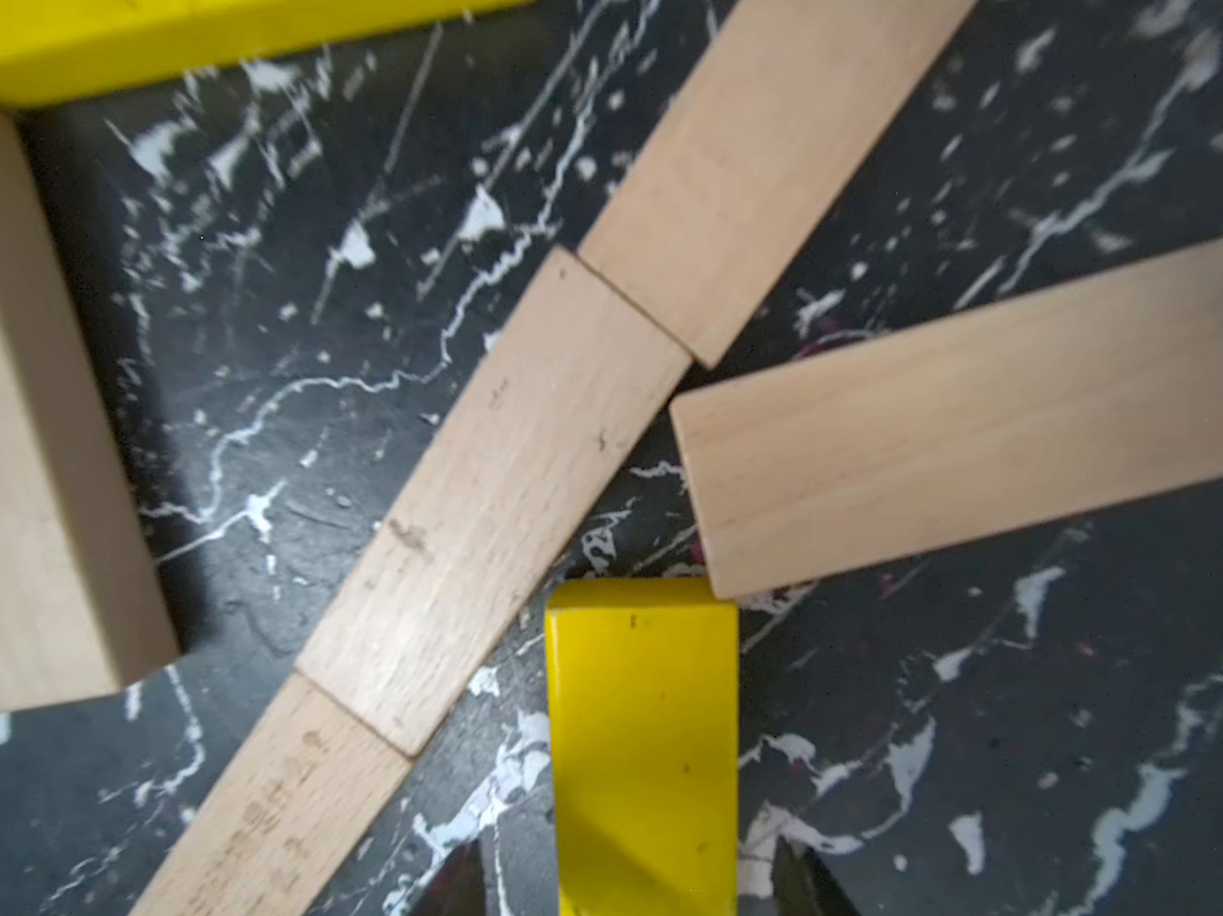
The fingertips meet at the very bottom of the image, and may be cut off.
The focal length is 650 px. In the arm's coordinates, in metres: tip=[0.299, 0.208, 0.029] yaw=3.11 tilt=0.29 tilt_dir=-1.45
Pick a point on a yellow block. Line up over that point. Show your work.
Yellow block: pixel (643, 725)
Going straight down, the gripper lands at: (639, 869)
Offset right in the picture ≈ 0.000 m
Offset up in the picture ≈ 0.021 m
Picture right, in the arm's axes = (cos(yaw), sin(yaw)) = (cos(3.11), sin(3.11)) = (-1.000, 0.032)
Picture up, in the arm's axes = (-sin(yaw), cos(yaw)) = (-0.032, -1.000)
Move = offset right · picture right + offset up · picture up = 0.000 · (-1.000, 0.032) + 0.021 · (-0.032, -1.000) = (-0.001, -0.021) m
Target = tip + move = (0.299, 0.208) + (-0.001, -0.021) = (0.298, 0.187) m
Length of the move = √((-0.001)² + (-0.021)²) = 0.021 m
Lined up already (within 0.02 m)? 0.021 ≥ 0.02, so no
